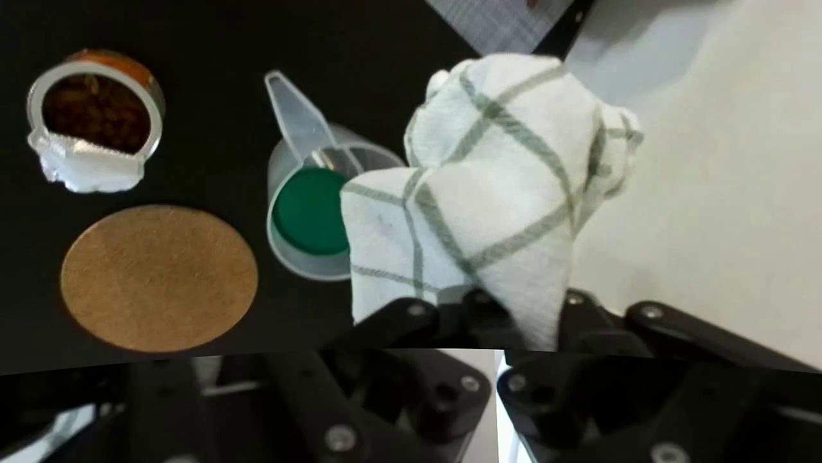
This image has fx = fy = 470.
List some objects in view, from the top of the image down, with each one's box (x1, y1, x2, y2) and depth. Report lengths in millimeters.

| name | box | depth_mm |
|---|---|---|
| opened food can | [28, 50, 165, 192] | 382 |
| clear plastic cup | [265, 71, 405, 281] | 376 |
| round cork coaster | [60, 205, 258, 352] | 502 |

